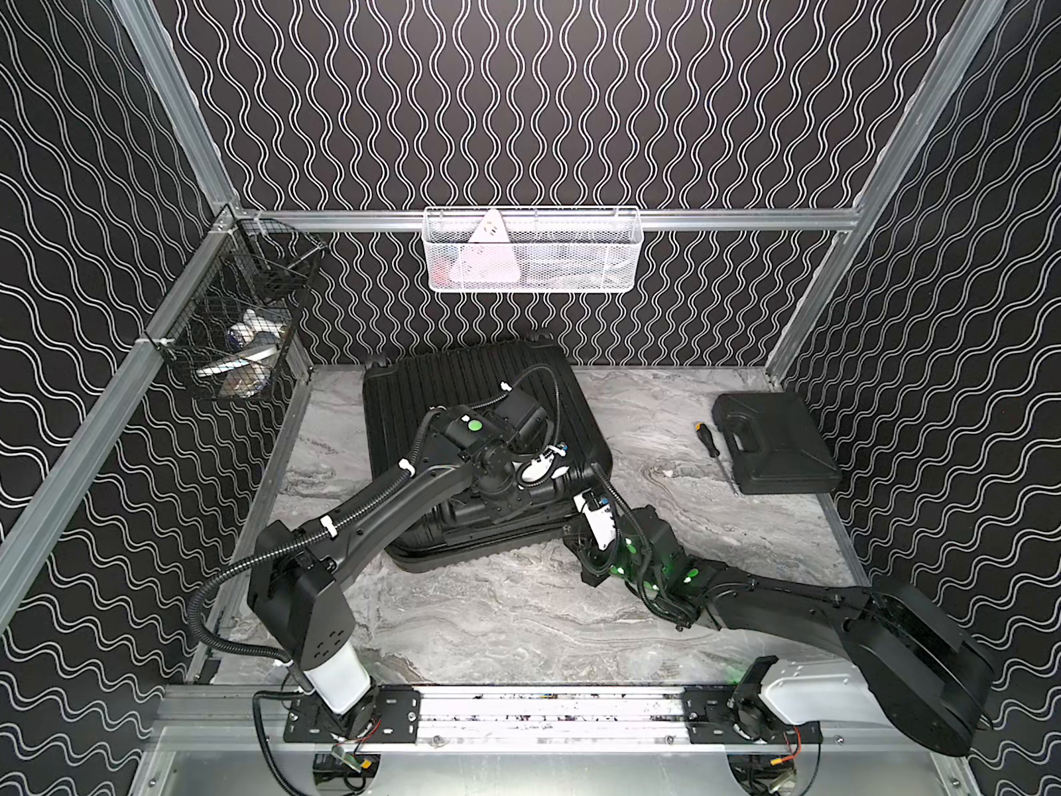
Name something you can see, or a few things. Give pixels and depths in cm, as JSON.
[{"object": "black plastic tool case", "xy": [774, 442], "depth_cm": 102.0}, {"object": "aluminium frame crossbar", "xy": [248, 218], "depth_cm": 92.8}, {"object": "silver items in black basket", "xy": [252, 343], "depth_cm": 87.3}, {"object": "black handled screwdriver", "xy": [705, 434], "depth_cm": 107.7}, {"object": "pink triangular card", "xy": [489, 257], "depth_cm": 88.5}, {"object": "black wire corner basket", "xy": [228, 332], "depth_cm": 85.6}]
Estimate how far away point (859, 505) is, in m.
0.960
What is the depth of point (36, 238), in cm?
55.8
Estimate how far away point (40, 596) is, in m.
0.564
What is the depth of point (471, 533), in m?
0.795
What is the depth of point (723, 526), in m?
0.964
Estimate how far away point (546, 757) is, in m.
0.721
